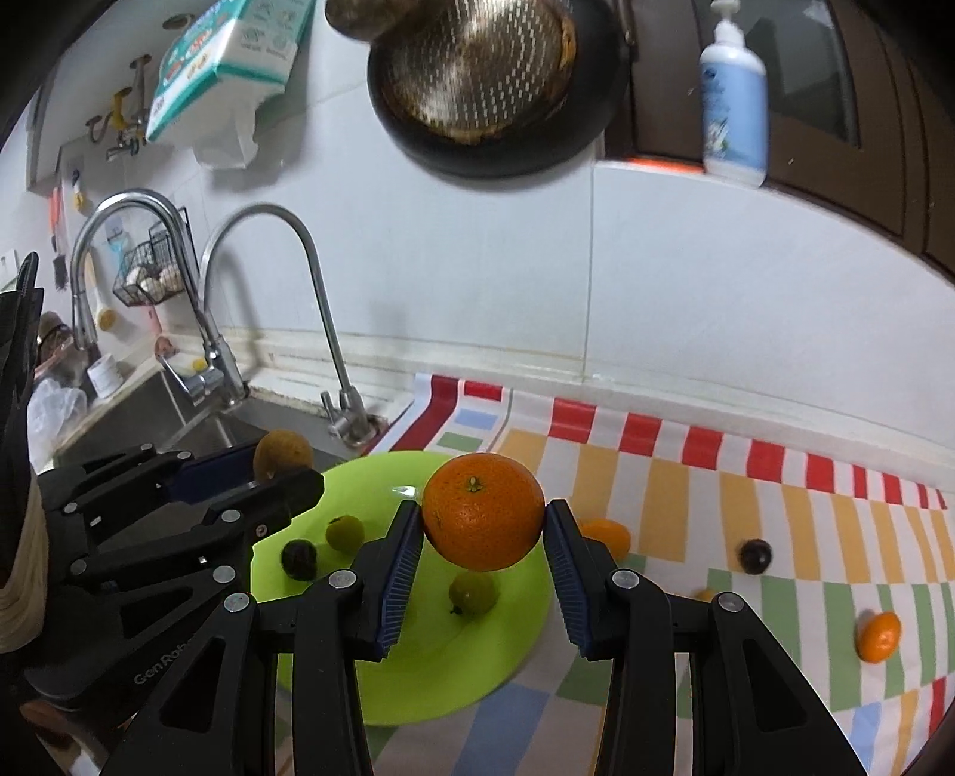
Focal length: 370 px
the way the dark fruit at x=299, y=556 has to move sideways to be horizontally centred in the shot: right.
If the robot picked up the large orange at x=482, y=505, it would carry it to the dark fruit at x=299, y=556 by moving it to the left in the frame.
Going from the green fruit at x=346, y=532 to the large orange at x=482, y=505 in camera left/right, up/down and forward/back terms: 9.7 cm to the right, 5.8 cm up and 13.0 cm back.
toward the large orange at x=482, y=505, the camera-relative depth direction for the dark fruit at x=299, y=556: closer
